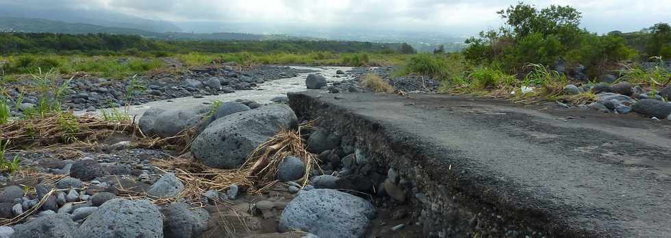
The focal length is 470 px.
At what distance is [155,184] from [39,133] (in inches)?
94.8

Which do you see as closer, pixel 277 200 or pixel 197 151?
pixel 277 200

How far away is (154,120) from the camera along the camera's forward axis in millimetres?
5348

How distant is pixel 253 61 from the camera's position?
2233 cm

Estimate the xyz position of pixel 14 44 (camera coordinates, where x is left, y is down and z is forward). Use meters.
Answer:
(21.47, -4.96, 31.55)

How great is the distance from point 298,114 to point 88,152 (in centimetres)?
210

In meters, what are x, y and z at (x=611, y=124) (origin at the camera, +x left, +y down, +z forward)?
(-2.11, 0.04, 3.62)

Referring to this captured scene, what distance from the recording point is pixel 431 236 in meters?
2.39

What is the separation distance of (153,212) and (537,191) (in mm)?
1902

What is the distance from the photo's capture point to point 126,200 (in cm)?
251

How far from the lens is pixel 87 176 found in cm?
355

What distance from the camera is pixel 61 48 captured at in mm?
34312

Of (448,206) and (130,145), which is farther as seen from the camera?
(130,145)

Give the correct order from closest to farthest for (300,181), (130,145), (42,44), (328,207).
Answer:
(328,207) → (300,181) → (130,145) → (42,44)

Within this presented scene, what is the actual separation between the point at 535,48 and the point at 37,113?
9.05m

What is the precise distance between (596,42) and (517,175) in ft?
28.9

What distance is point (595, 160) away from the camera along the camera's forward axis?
2494 mm

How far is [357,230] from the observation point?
2.69 metres

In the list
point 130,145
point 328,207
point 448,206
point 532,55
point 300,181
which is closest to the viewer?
point 448,206

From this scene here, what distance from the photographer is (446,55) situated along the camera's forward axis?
20703mm

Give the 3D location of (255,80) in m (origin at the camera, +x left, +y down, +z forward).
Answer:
(2.36, -1.14, 13.95)

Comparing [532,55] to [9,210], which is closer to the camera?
[9,210]

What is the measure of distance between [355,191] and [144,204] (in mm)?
1326
